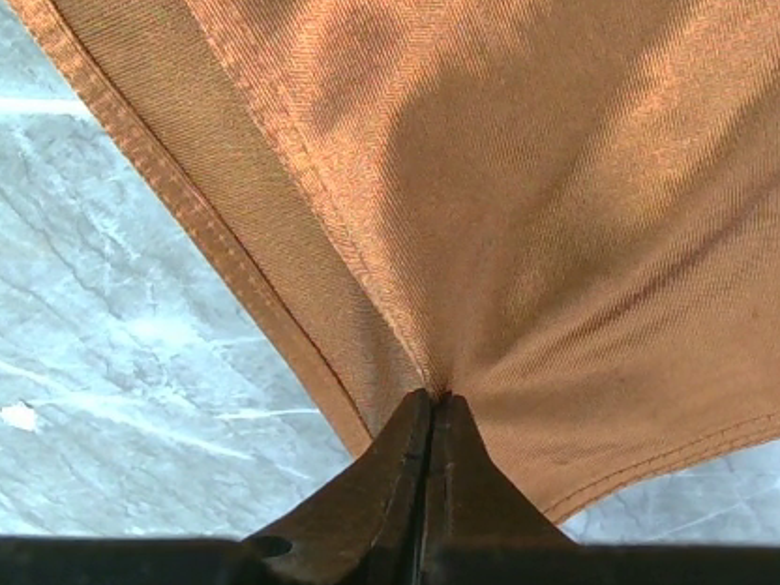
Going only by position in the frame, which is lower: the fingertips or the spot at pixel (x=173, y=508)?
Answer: the spot at pixel (x=173, y=508)
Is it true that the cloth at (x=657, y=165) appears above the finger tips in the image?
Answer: yes
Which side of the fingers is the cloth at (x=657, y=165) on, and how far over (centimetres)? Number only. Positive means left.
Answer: -4.1
